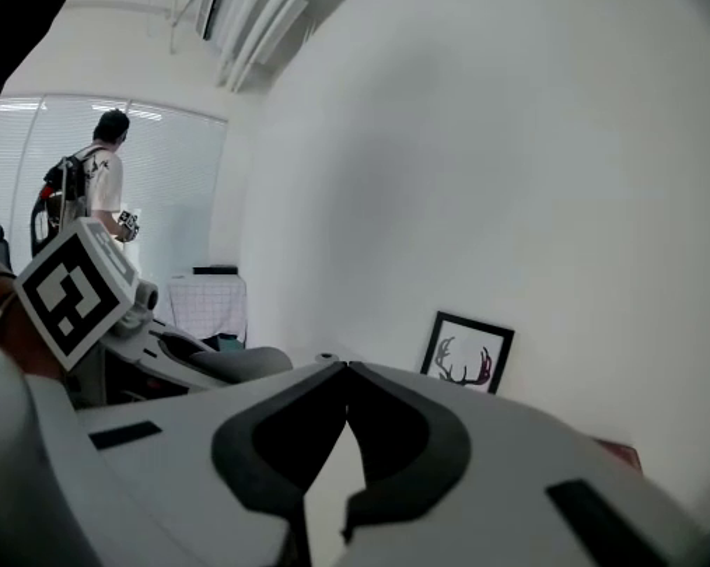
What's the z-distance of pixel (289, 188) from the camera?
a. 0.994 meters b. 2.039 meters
a
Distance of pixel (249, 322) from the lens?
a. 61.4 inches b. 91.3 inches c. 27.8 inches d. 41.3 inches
a
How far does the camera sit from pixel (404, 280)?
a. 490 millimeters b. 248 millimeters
a
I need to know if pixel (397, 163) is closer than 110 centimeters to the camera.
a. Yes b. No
a
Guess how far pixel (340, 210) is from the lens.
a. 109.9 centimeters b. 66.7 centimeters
b
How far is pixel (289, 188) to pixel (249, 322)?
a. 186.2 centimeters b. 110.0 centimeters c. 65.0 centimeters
b
